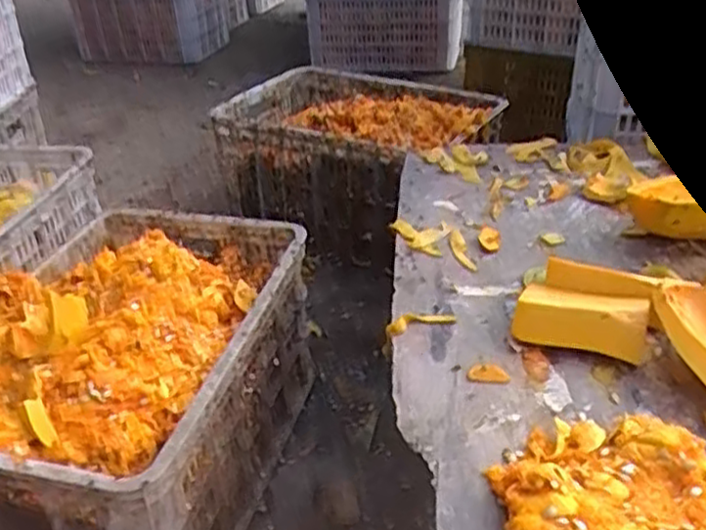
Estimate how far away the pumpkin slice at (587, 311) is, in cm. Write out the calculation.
Endpoints: (518, 295), (650, 322)
Real size ≈ 12.5 cm
Size in the image = √((650 - 518)² + (322 - 295)²) = 135 px
Focal length ≈ 740 px
Distance = focal length · real size / size in the image = 740 · 12.5 / 135 = 68.5 cm
